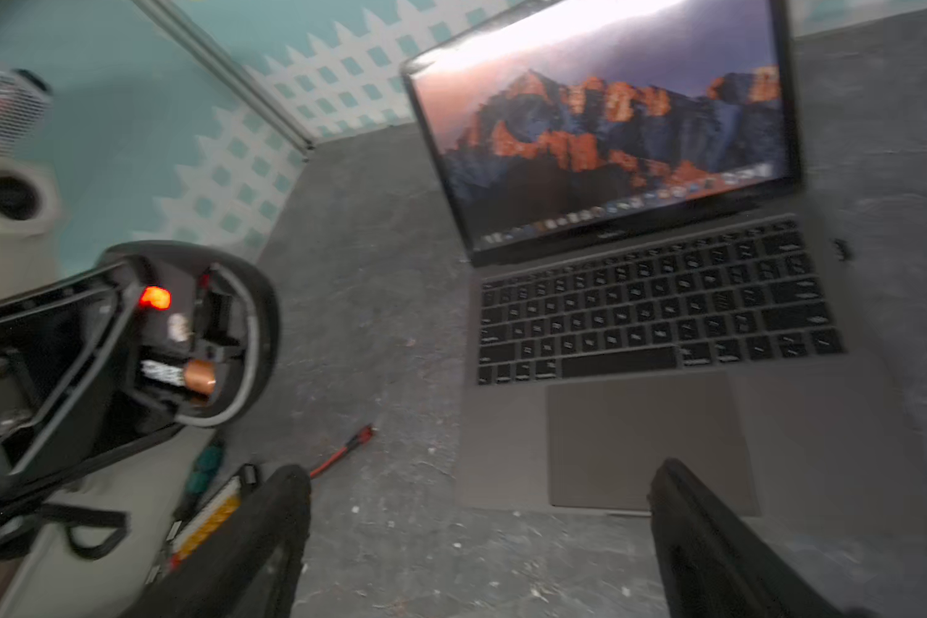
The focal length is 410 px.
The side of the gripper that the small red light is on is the left.
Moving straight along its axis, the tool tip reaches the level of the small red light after 7.5 cm.
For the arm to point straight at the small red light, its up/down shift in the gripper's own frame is 0.4 cm up.
